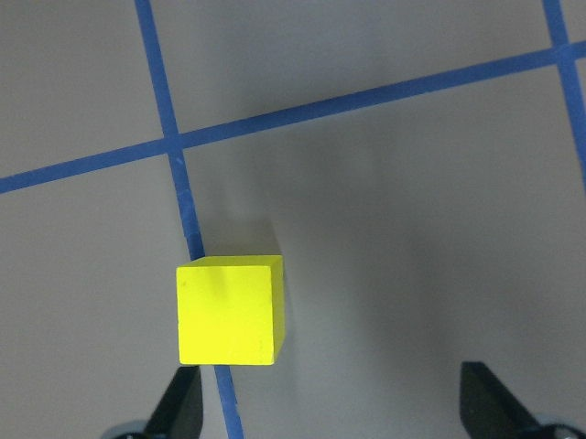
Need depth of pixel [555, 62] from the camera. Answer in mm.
244mm
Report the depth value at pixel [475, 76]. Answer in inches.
9.8in
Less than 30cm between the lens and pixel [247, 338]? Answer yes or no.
Yes
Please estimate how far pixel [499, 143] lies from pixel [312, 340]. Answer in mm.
161mm
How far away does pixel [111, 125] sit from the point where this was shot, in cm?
26.8cm
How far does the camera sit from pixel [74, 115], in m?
0.270m
